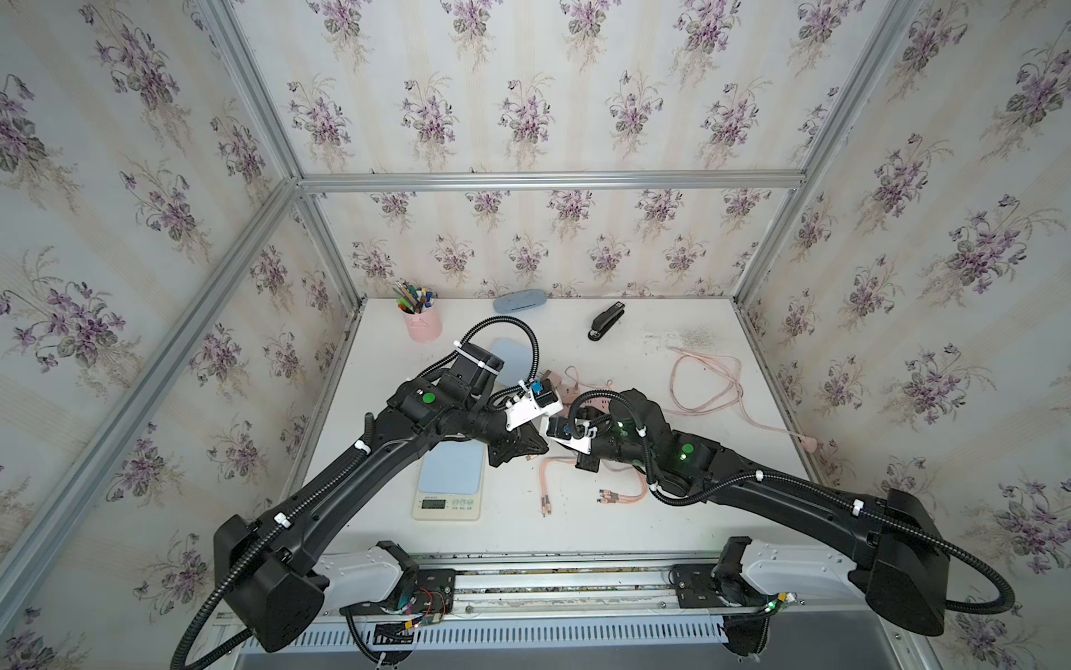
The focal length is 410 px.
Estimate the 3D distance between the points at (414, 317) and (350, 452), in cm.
62.0
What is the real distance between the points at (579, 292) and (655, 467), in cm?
75.5
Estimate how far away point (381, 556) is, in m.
0.626
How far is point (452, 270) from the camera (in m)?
1.182
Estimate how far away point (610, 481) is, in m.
0.878
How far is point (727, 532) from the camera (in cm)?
81.1
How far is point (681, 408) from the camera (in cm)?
98.2
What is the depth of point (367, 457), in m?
0.454
